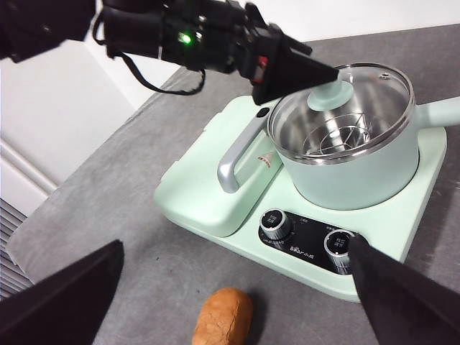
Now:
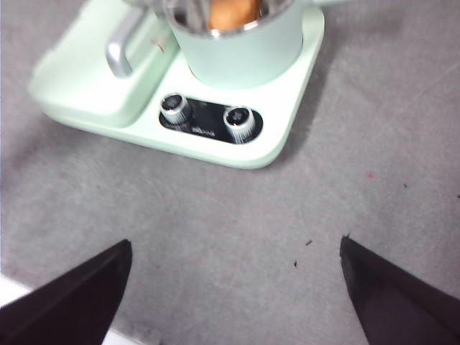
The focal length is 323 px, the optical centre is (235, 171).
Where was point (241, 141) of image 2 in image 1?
[344, 269]
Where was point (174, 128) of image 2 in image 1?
[272, 244]
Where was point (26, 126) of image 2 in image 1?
[150, 220]
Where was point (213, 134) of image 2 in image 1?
[312, 256]
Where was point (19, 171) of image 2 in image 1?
[137, 263]
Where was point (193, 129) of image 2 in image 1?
[291, 247]
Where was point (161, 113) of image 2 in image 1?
[260, 227]
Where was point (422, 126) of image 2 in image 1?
out of view
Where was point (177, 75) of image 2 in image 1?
[279, 189]
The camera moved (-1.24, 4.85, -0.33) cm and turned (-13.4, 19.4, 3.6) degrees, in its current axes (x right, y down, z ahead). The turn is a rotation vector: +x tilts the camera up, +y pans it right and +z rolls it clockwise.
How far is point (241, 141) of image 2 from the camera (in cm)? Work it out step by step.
Same point in image 1: (344, 269)
Lens distortion: small
Corrected for the turn = (344, 269) rotated by (13.4, -19.4, -3.6) degrees = (232, 184)
Shift in y = 184 − 141 = 43 px
Pixels from centre = 184 − 171 = 13 px
Depth = (focal length × move down − pixels from centre × move ahead) / shift = (323 × 4.85 − 13 × (-0.33)) / 43 = (1566.55 − (-4.29)) / 43 = 1570.84 / 43 = 36.5 cm
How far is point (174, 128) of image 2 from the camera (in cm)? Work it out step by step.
Same point in image 1: (272, 244)
Lens distortion: small
Corrected for the turn = (272, 244) rotated by (13.4, -19.4, -3.6) degrees = (163, 168)
Shift in y = 168 − 128 = 40 px
Pixels from centre = 168 − 171 = -3 px
Depth = (focal length × move down − pixels from centre × move ahead) / shift = (323 × 4.85 − (-3) × (-0.33)) / 40 = (1566.55 − 0.99) / 40 = 1565.56 / 40 = 39.1 cm
